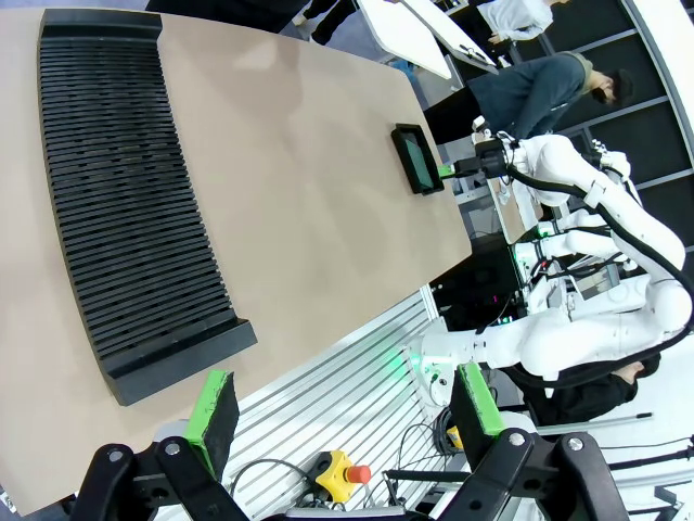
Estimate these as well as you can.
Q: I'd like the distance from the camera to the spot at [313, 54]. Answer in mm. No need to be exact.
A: It's about 772 millimeters away.
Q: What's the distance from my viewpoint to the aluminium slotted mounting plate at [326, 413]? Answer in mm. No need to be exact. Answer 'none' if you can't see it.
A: Close to 763 millimeters.
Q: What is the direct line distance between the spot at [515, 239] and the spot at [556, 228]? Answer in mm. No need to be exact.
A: Estimated: 841 millimeters.
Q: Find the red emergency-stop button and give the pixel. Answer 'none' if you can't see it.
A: [331, 473]
